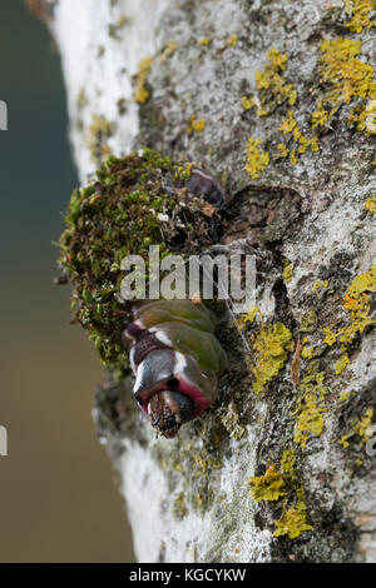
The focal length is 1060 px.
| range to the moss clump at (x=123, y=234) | 6.5 inches |
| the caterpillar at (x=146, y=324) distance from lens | 6.1 inches |
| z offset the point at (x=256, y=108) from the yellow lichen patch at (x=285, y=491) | 1.2 inches |
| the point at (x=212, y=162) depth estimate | 6.9 inches |
